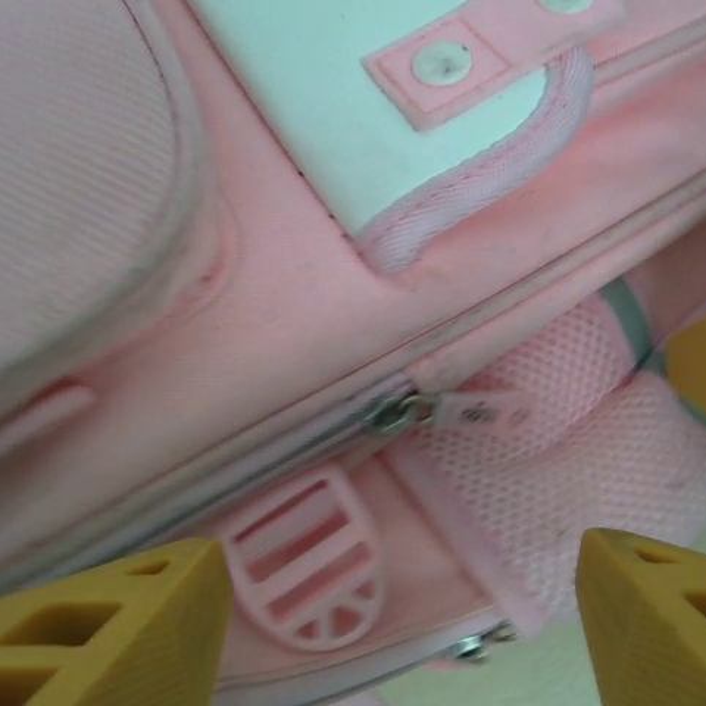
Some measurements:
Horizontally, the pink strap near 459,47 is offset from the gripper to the right.
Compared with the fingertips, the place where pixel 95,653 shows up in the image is lower.
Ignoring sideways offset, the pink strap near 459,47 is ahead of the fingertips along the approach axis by 72 millimetres.
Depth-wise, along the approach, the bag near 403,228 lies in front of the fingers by 47 millimetres.
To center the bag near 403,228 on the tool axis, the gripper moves 1 millimetre to the right and 43 millimetres up.
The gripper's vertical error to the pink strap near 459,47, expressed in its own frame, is 76 millimetres up.
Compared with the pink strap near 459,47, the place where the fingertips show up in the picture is lower.
